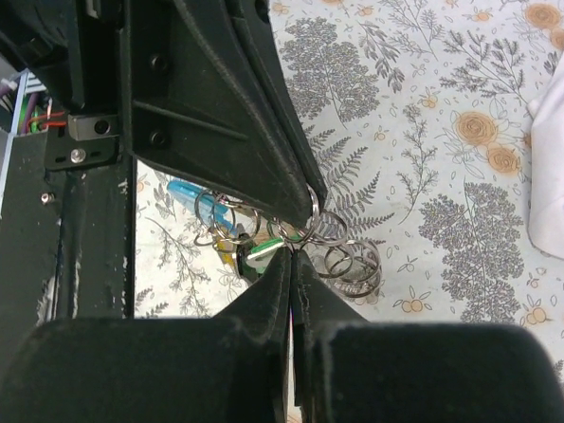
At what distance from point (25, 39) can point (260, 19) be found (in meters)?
0.163

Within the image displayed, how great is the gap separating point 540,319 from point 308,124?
0.852 ft

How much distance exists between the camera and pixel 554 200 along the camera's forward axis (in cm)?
28.4

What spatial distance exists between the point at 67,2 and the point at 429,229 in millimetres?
289

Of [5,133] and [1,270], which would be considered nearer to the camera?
[1,270]

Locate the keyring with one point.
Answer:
[314, 209]

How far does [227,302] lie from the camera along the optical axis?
30.6 centimetres

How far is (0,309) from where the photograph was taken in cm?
31.5

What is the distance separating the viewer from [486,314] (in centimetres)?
28.6

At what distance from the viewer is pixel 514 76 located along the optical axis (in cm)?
37.4

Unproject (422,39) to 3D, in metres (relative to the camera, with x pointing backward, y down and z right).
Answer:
(-0.402, -0.190, 0.155)

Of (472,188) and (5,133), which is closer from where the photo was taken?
(472,188)

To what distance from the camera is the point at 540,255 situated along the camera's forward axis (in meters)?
0.300

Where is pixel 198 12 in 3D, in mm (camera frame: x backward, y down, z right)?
(-120, -64, -27)

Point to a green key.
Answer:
(263, 251)

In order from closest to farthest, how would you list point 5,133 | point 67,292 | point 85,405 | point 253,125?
point 85,405
point 253,125
point 67,292
point 5,133

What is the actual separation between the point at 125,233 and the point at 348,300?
205mm

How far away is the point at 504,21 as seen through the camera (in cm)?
40.5

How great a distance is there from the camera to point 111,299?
31.5cm
